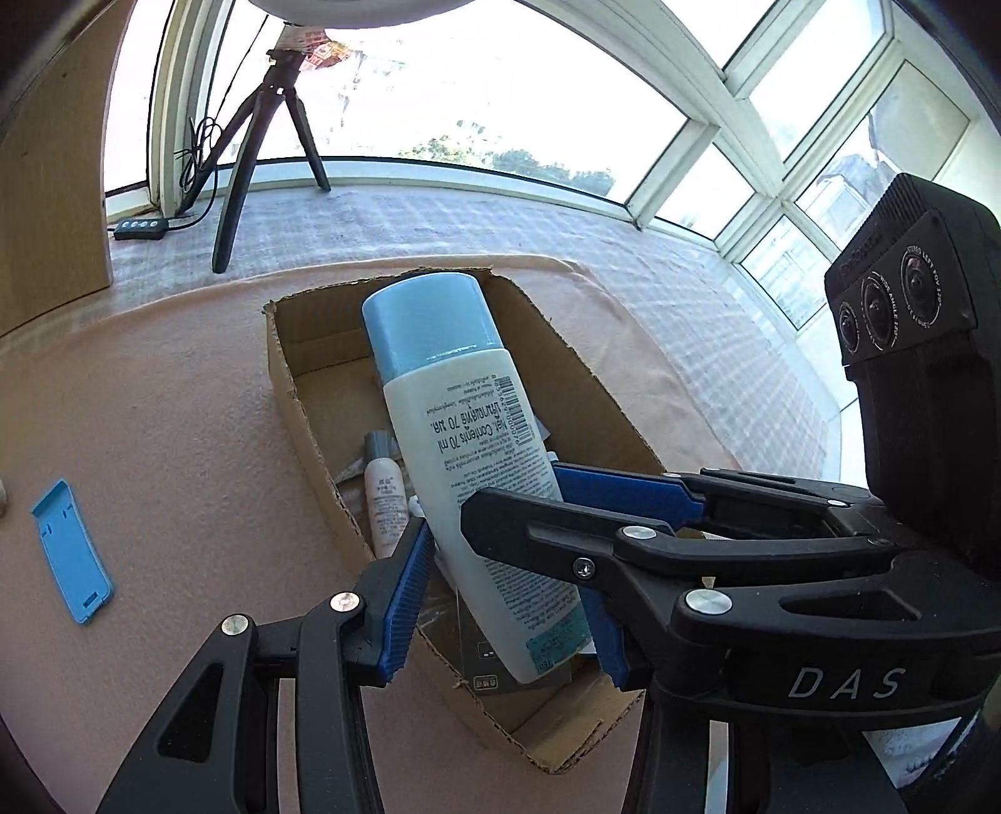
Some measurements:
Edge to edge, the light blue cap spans 3.9 cm.
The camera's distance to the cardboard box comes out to 22.2 cm.
